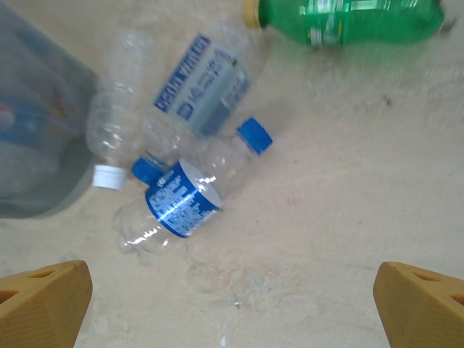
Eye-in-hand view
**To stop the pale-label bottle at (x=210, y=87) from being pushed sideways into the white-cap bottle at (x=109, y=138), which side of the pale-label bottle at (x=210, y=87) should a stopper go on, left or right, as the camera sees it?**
left

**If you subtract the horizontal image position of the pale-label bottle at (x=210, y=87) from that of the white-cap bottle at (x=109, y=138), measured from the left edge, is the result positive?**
no

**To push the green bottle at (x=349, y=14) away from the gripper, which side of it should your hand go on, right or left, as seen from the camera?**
left

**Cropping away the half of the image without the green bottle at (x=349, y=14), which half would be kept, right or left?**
right

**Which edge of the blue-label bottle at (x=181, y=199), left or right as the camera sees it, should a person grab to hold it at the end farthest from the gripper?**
left

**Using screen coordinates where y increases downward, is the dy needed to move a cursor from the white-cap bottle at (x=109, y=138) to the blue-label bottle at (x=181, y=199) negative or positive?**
positive

